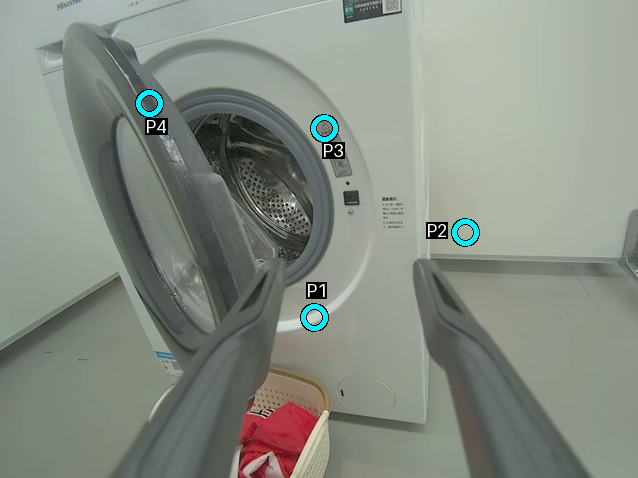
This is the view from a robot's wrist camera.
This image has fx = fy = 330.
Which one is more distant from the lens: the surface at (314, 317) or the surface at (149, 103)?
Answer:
the surface at (314, 317)
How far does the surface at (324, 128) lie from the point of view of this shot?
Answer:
46 cm
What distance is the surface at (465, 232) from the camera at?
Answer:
106 cm
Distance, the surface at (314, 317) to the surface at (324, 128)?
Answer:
32 cm
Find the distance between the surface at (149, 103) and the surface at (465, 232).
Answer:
102 cm
